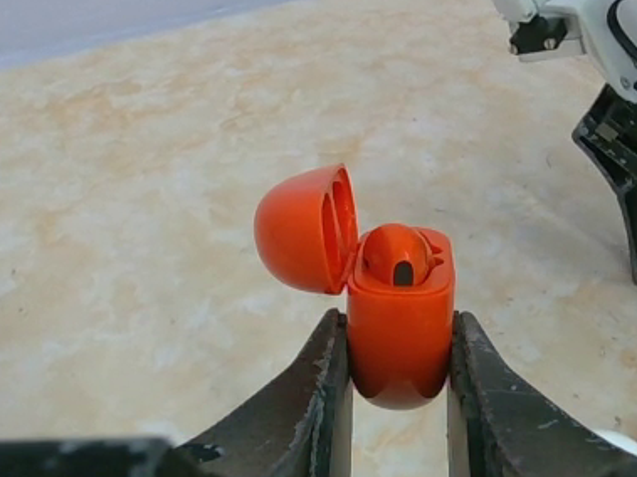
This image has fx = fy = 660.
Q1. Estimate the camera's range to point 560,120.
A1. From the lens, point 560,120 is about 0.506 meters away.

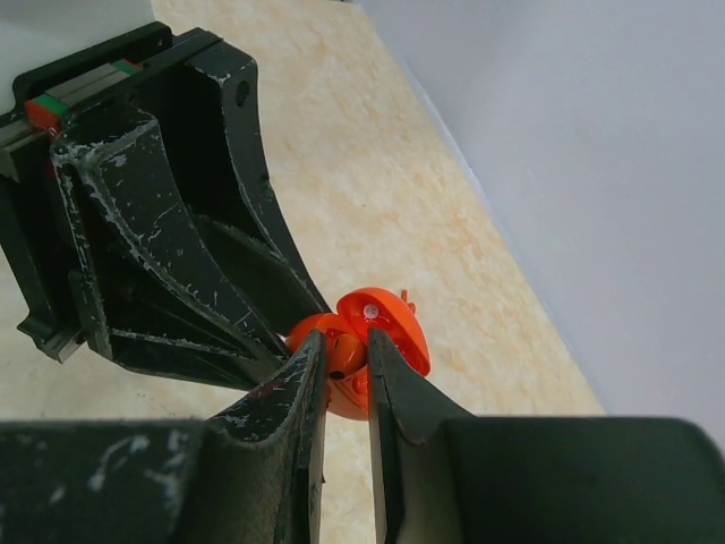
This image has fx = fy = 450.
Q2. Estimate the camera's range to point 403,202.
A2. From the lens, point 403,202 is about 0.610 meters away.

